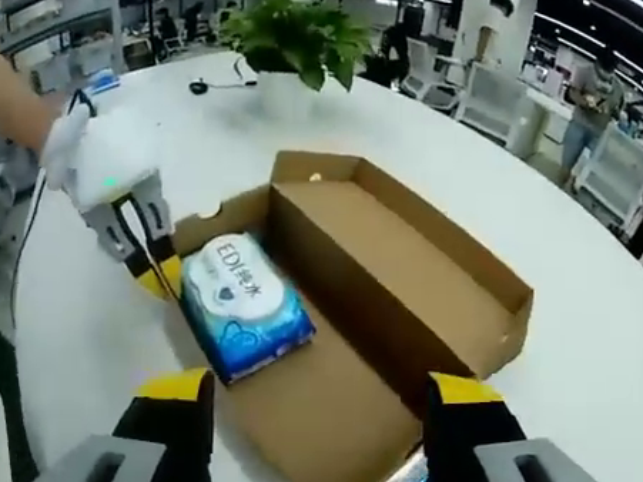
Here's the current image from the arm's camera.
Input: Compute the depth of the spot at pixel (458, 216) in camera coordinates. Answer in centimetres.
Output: 49.1 centimetres
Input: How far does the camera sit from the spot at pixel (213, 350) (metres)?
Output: 0.236 metres
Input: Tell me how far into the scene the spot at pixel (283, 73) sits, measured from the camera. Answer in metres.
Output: 0.597 metres
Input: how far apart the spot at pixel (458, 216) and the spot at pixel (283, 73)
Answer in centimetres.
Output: 47.6 centimetres
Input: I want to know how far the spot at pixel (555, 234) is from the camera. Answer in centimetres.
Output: 49.7 centimetres
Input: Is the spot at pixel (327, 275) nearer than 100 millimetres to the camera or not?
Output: nope
